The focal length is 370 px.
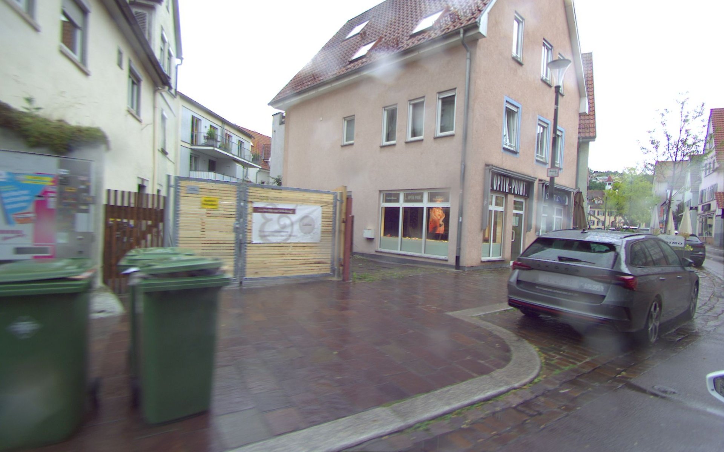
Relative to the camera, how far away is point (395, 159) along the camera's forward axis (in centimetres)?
1231

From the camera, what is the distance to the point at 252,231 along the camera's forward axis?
710 cm

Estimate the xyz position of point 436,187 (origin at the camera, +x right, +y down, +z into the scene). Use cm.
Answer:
(215, -119, 1121)

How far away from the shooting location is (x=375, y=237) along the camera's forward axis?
1303 centimetres

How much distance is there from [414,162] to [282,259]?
5.90 meters

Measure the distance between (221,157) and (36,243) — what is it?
29872 mm

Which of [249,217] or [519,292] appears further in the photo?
[249,217]

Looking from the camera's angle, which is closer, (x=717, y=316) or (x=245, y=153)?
(x=717, y=316)

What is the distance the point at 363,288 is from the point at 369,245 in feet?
4.91

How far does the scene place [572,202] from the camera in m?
17.9

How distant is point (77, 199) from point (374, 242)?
9.29 meters

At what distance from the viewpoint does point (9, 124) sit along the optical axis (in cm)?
438

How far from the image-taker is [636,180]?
91.0 feet

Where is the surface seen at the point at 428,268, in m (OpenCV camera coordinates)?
(1.77, 1.06, 10.33)

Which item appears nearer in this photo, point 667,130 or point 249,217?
point 249,217

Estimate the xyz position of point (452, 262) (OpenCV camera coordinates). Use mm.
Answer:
(2528, 936, 10674)

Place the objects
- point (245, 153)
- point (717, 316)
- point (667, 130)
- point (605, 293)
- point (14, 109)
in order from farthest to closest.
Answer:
1. point (245, 153)
2. point (667, 130)
3. point (717, 316)
4. point (14, 109)
5. point (605, 293)

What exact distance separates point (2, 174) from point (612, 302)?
726 centimetres

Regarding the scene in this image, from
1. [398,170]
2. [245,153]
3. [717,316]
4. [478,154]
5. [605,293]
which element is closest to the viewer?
[605,293]

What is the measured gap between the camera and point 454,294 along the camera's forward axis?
10471 millimetres

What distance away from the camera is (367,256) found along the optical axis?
12976 mm

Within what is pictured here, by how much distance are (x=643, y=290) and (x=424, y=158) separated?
300 inches

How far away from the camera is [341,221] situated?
8.16m
